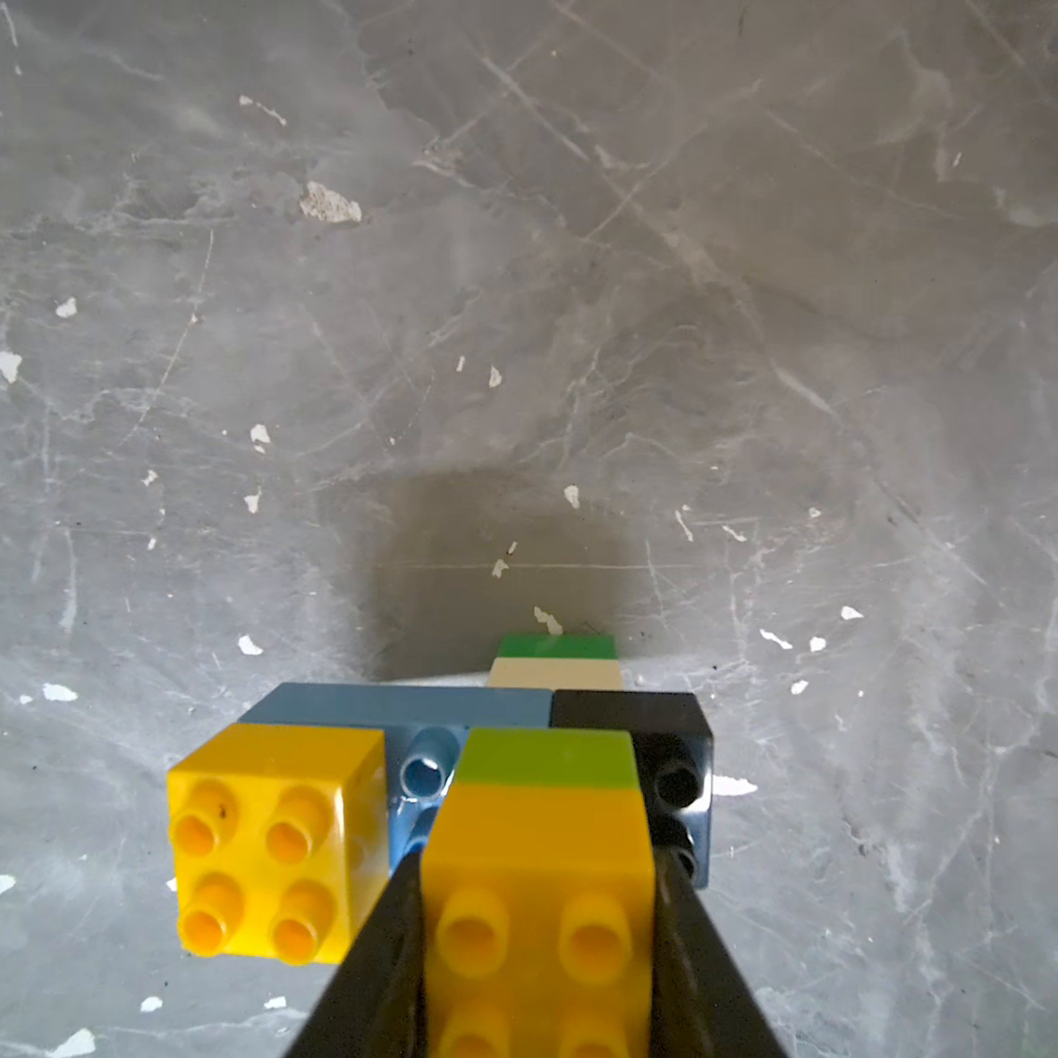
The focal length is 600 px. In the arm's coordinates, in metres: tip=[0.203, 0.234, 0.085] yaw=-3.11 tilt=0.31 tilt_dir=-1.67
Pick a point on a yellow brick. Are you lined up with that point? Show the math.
Yellow brick: at (277, 799)
Spot straight below the gripper: (532, 880)
Gap right in the picture ≈ -0.041 m
Gap up in the picture ≈ 0.011 m
Picture right, in the arm's axes = (cos(yaw), sin(yaw)) = (cos(-3.11), sin(-3.11)) = (-1.000, -0.032)
Picture up, in the arm's axes = (-sin(yaw), cos(yaw)) = (0.032, -1.000)
Move = gap right × picture right + gap up × picture up = -0.041 × (-1.000, -0.032) + 0.011 × (0.032, -1.000) = (0.041, -0.010) m
New position = tip + move = (0.203, 0.234) + (0.041, -0.010) = (0.244, 0.224) m
Length of the move = √(0.041² + (-0.010)²) = 0.042 m
Lined up (within 0.02 m)? 0.042 ≥ 0.02, so no
